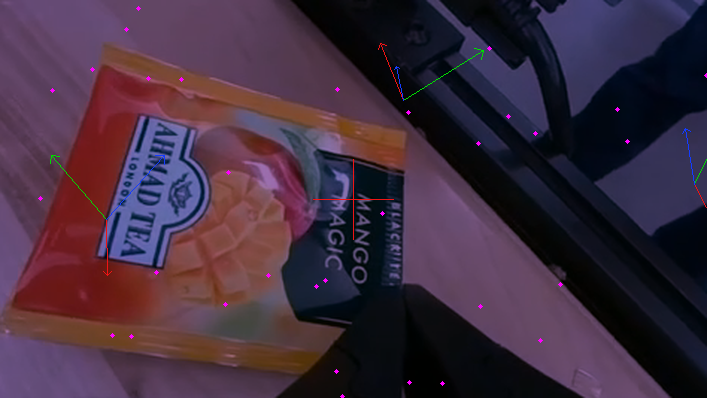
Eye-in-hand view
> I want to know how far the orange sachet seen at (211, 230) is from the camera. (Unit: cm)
10.3 centimetres
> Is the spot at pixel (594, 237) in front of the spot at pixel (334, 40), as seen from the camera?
Yep
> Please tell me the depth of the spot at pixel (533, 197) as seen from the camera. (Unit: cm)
12.8 centimetres
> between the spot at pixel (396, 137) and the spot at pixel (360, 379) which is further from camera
The spot at pixel (396, 137)
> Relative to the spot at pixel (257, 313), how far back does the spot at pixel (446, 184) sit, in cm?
2.7 centimetres
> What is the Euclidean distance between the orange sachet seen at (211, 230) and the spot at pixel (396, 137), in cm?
5.2 centimetres
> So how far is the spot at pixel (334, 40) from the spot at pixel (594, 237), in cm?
9.3 centimetres
